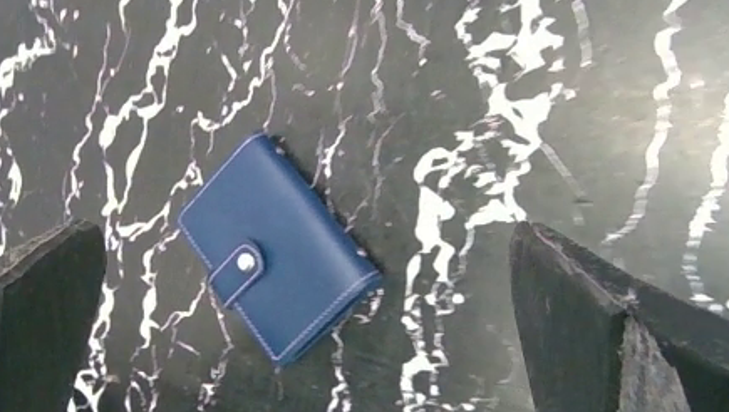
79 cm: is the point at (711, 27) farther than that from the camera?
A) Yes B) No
B)
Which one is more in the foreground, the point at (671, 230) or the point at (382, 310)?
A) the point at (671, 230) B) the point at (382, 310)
A)
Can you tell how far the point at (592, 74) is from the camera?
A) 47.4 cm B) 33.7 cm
B)
